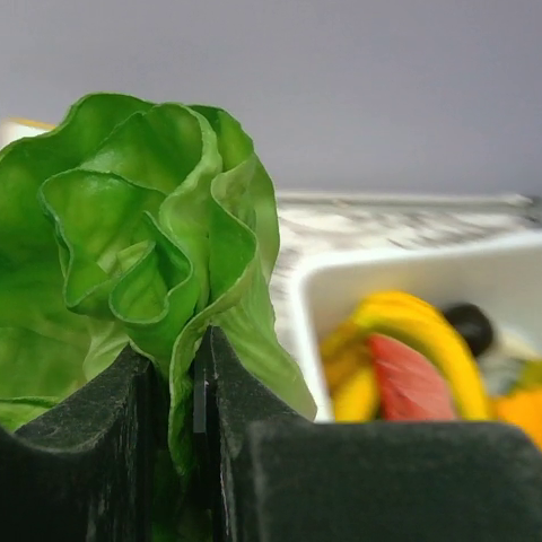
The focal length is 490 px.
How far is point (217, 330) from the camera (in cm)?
12.0
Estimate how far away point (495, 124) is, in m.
0.61
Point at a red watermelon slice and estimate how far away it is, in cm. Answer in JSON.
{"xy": [413, 388], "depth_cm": 42.7}
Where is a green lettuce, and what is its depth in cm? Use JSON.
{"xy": [111, 248], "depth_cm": 13.7}
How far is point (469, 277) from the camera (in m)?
0.49
